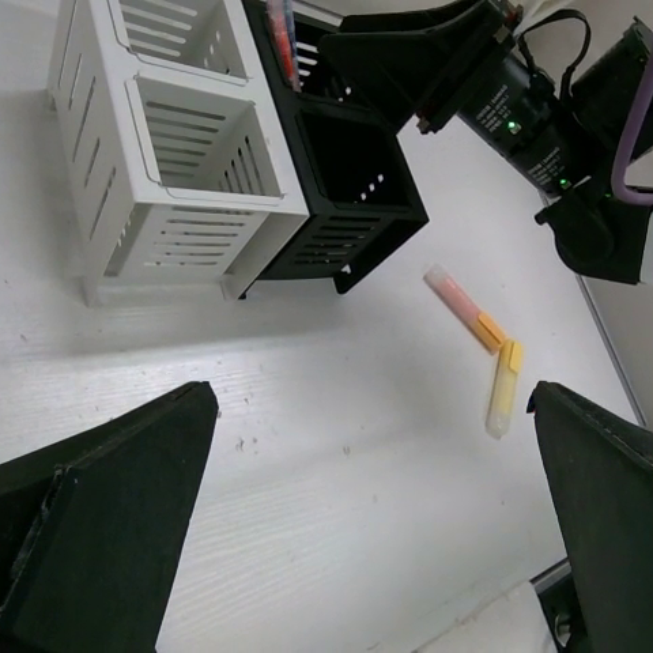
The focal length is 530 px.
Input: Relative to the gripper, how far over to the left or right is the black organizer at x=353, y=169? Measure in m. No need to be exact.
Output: Maybe 0.03 meters to the left.
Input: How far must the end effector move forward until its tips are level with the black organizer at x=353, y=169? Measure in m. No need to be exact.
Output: Around 0.31 meters to go.
